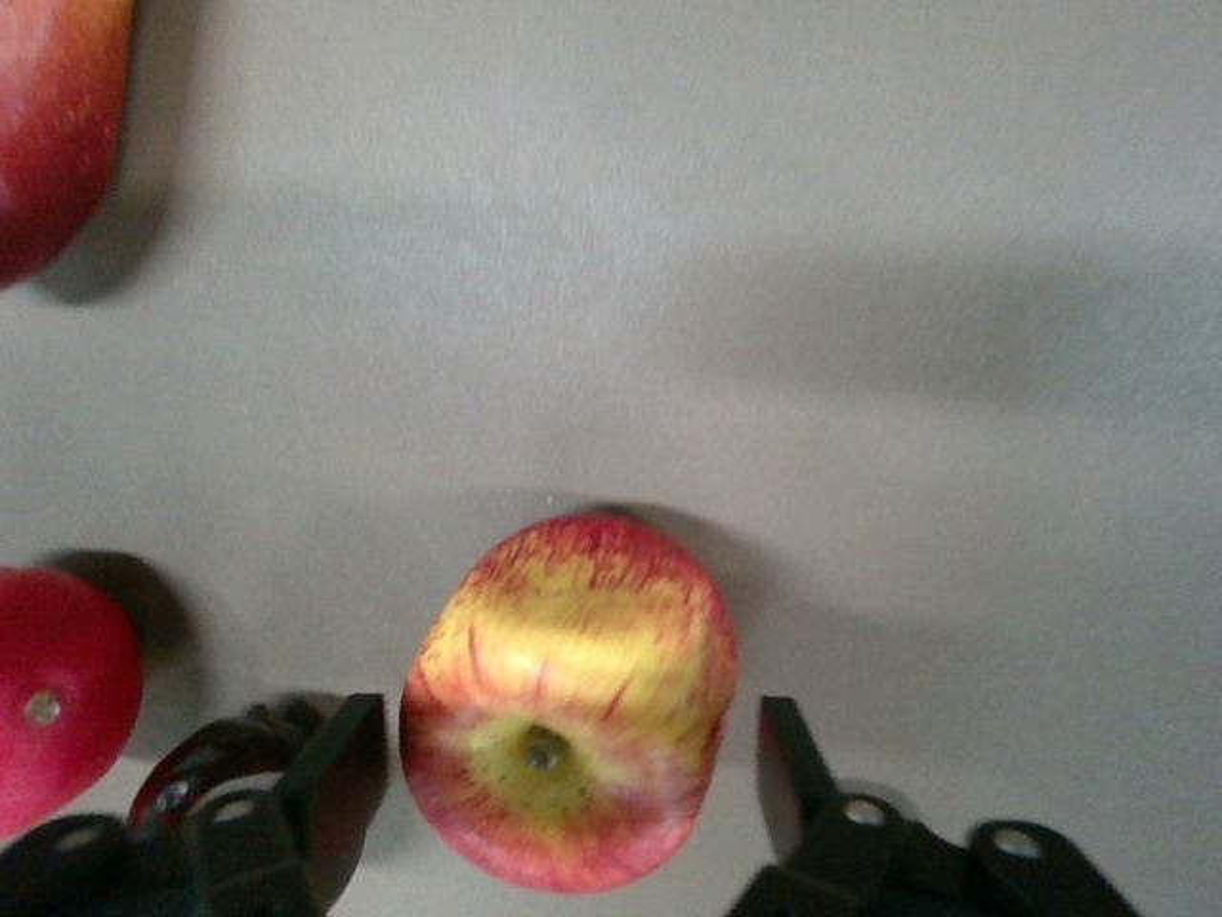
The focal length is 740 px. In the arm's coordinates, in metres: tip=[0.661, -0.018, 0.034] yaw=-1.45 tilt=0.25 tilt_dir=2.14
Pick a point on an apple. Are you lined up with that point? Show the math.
Apple: pixel (568, 696)
Spot straight below the gripper: (570, 746)
Gap right in the picture: about 0.008 m
Gap up in the picture: about 0.027 m
Picture right, in the arm's axes = (cos(yaw), sin(yaw)) = (cos(-1.45), sin(-1.45)) = (0.121, -0.993)
Picture up, in the arm's axes = (-sin(yaw), cos(yaw)) = (0.993, 0.121)
Move = gap right * picture right + gap up * picture up = 0.008 * (0.121, -0.993) + 0.027 * (0.993, 0.121) = (0.028, -0.005) m
Target = tip + move = (0.661, -0.018) + (0.028, -0.005) = (0.689, -0.023) m
Distance to move = sqrt(0.028^2 + (-0.005)^2) = 0.028 m
Lined up (within 0.02 m)? 0.028 >= 0.02, so no
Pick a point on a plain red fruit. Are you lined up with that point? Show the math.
Plain red fruit: pixel (48, 696)
Spot straight below the gripper: (570, 746)
Gap right in the picture: about -0.141 m
Gap up in the picture: about 0.000 m
Picture right, in the arm's axes = (cos(yaw), sin(yaw)) = (cos(-1.45), sin(-1.45)) = (0.121, -0.993)
Picture up, in the arm's axes = (-sin(yaw), cos(yaw)) = (0.993, 0.121)
Move = gap right * picture right + gap up * picture up = -0.141 * (0.121, -0.993) + 0.000 * (0.993, 0.121) = (-0.017, 0.140) m
Target = tip + move = (0.661, -0.018) + (-0.017, 0.140) = (0.644, 0.122) m
Distance to move = sqrt((-0.017)^2 + 0.140^2) = 0.141 m
Lined up (within 0.02 m)? 0.141 >= 0.02, so no
